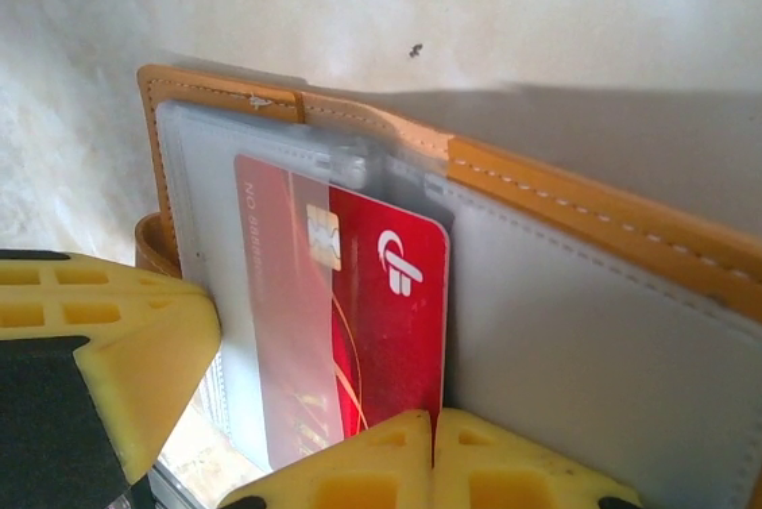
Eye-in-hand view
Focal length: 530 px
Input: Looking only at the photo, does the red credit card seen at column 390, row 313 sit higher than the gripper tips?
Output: Yes.
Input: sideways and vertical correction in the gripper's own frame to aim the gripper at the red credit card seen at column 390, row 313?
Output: Left 0.007 metres; up 0.022 metres.
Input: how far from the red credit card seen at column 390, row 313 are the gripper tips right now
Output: Roughly 0.024 metres.
